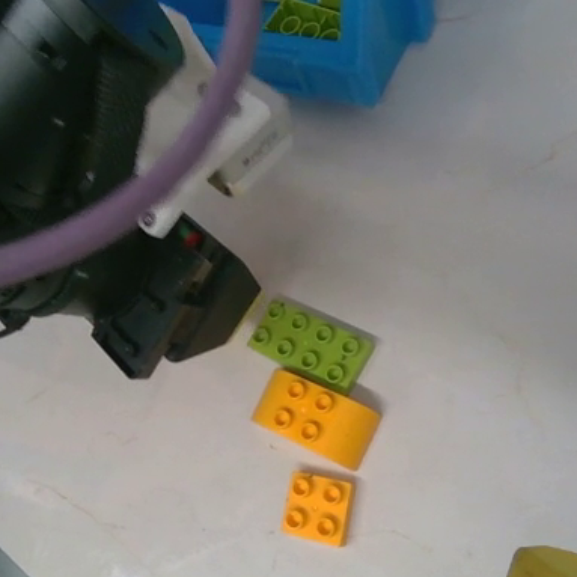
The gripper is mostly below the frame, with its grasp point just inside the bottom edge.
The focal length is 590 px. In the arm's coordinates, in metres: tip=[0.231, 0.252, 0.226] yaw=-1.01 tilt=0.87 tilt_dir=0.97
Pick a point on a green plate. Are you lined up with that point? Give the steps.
Green plate: at (311, 342)
Going straight down, the gripper lands at: (414, 558)
Error right in the picture ≈ -0.043 m
Error up in the picture ≈ 0.111 m
Picture right, in the arm's axes = (cos(yaw), sin(yaw)) = (cos(-1.01), sin(-1.01)) = (0.532, -0.847)
Picture up, in the arm's axes = (-sin(yaw), cos(yaw)) = (0.847, 0.532)
Move = error right × picture right + error up × picture up = -0.043 × (0.532, -0.847) + 0.111 × (0.847, 0.532) = (0.071, 0.095) m
Target = tip + move = (0.231, 0.252) + (0.071, 0.095) = (0.302, 0.347) m
Distance to move = √(0.071² + 0.095²) = 0.119 m
Lined up (within 0.02 m)? 0.119 ≥ 0.02, so no
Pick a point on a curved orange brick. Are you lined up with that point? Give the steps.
Curved orange brick: at (317, 418)
Going straight down, the gripper lands at: (414, 558)
Error right in the picture ≈ -0.038 m
Error up in the picture ≈ 0.067 m
Picture right, in the arm's axes = (cos(yaw), sin(yaw)) = (cos(-1.01), sin(-1.01)) = (0.532, -0.847)
Picture up, in the arm's axes = (-sin(yaw), cos(yaw)) = (0.847, 0.532)
Move = error right × picture right + error up × picture up = -0.038 × (0.532, -0.847) + 0.067 × (0.847, 0.532) = (0.037, 0.068) m
Target = tip + move = (0.231, 0.252) + (0.037, 0.068) = (0.268, 0.320) m
Distance to move = √(0.037² + 0.068²) = 0.077 m
Lined up (within 0.02 m)? 0.077 ≥ 0.02, so no
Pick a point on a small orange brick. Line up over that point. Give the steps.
Small orange brick: at (318, 506)
Going straight down, the gripper lands at: (414, 558)
Error right in the picture ≈ -0.043 m
Error up in the picture ≈ 0.024 m
Picture right, in the arm's axes = (cos(yaw), sin(yaw)) = (cos(-1.01), sin(-1.01)) = (0.532, -0.847)
Picture up, in the arm's axes = (-sin(yaw), cos(yaw)) = (0.847, 0.532)
Move = error right × picture right + error up × picture up = -0.043 × (0.532, -0.847) + 0.024 × (0.847, 0.532) = (-0.003, 0.049) m
Target = tip + move = (0.231, 0.252) + (-0.003, 0.049) = (0.228, 0.301) m
Distance to move = √((-0.003)² + 0.049²) = 0.049 m
Lined up before moving (within 0.02 m)? 0.049 ≥ 0.02, so no
